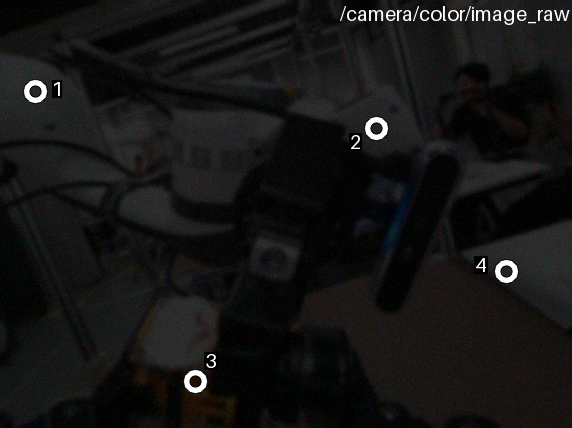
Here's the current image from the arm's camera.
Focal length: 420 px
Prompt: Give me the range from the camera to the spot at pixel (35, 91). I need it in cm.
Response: 37.0 cm

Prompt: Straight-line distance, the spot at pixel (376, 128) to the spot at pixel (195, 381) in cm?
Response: 16.3 cm

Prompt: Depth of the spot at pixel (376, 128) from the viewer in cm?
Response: 22.7 cm

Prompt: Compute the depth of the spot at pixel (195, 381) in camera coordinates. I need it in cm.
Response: 11.7 cm

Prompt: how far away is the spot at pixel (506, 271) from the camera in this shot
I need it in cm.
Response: 109.1 cm

